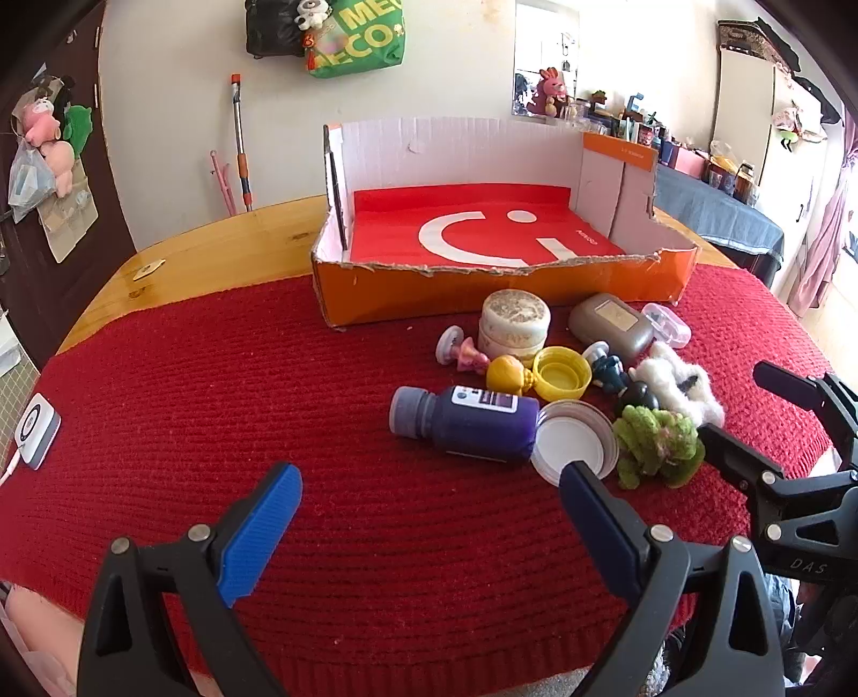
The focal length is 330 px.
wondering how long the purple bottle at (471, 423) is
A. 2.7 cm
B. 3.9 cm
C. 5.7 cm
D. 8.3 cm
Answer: C. 5.7 cm
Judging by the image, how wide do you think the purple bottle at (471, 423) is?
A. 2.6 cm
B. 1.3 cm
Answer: A. 2.6 cm
